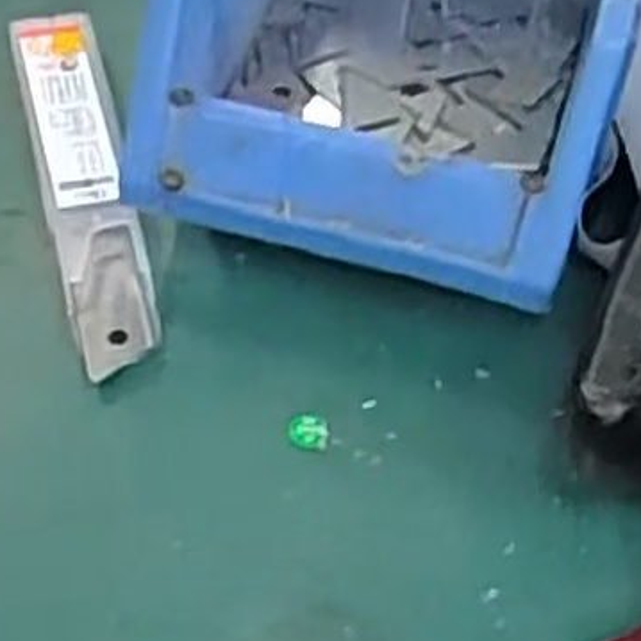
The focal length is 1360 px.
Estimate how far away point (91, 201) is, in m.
0.376
